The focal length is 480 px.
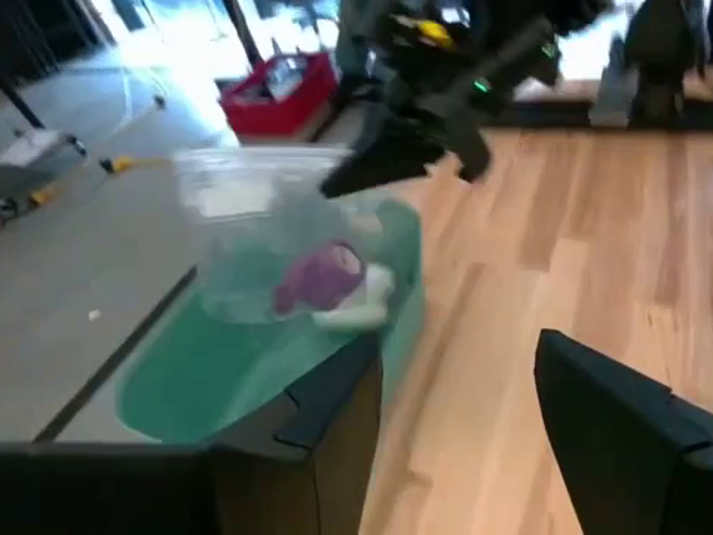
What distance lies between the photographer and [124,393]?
38.5 centimetres

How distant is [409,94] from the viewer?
1.072ft

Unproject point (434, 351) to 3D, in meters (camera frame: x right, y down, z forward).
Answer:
(0.079, 0.084, 0.475)

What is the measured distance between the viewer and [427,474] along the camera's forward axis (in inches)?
15.39

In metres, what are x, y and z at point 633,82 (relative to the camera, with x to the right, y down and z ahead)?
(0.404, -0.271, 0.664)

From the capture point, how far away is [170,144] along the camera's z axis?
2913mm

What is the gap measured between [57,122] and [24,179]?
0.90 m

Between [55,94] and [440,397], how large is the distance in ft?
15.21

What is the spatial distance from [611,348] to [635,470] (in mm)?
412

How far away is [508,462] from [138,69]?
4.45 metres

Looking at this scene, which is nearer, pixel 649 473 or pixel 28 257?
pixel 649 473

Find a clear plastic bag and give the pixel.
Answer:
(259, 244)

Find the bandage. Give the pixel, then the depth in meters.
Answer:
[317, 278], 0.466 meters

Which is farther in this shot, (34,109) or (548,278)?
(34,109)

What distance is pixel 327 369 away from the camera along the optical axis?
0.08 metres

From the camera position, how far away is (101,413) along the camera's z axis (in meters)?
1.59

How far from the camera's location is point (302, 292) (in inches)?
18.58

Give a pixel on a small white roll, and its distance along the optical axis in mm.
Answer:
[357, 311], 485 mm

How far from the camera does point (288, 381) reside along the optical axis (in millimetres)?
496

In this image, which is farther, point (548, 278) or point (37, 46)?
point (37, 46)
